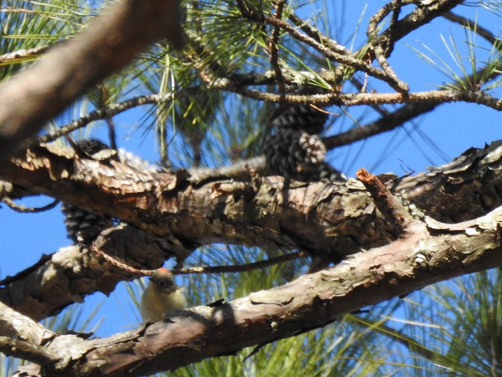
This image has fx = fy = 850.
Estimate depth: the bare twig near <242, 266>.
In camera coordinates, the bare twig near <242, 266> has a depth of 1.085 m.
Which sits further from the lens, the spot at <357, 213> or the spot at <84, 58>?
Between the spot at <84, 58> and the spot at <357, 213>, the object deeper in the scene is the spot at <357, 213>.
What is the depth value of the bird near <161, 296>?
The bird near <161, 296> has a depth from the camera of 1.117 m.
